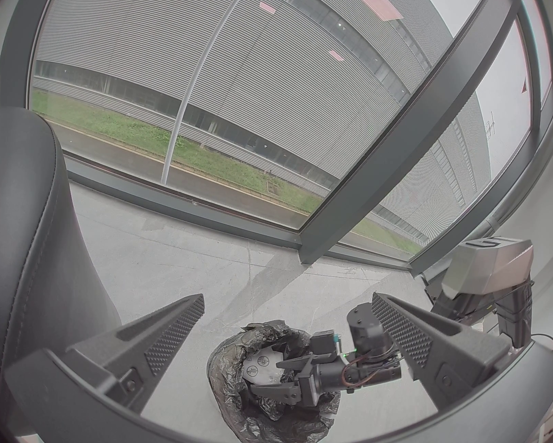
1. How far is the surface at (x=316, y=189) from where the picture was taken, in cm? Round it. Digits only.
70
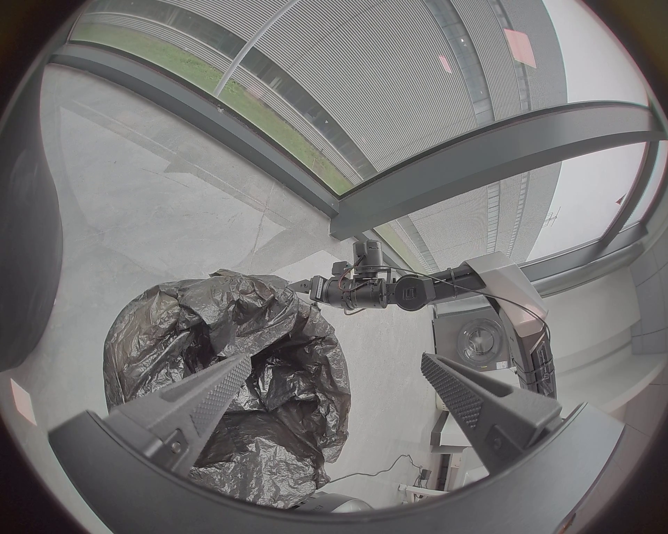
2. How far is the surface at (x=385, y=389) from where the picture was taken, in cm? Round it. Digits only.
71
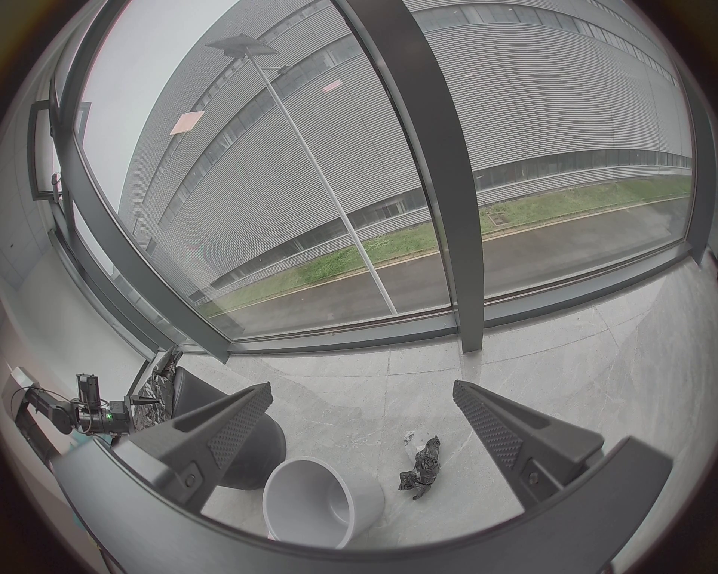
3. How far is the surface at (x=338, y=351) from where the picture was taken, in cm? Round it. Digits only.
79
